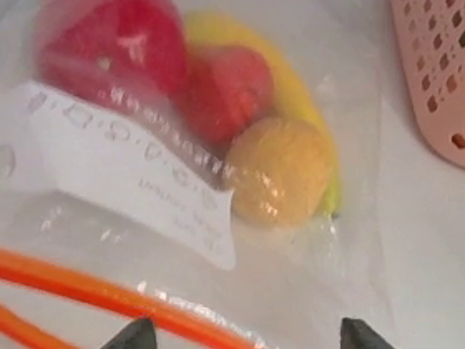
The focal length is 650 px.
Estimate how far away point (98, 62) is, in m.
0.288
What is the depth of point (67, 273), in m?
0.227
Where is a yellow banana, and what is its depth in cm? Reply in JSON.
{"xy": [206, 27], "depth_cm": 39.2}
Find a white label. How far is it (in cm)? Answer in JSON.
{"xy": [40, 140], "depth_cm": 24.2}
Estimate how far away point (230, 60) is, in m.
0.360
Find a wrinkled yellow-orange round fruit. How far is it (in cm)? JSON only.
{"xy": [279, 160], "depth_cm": 33.9}
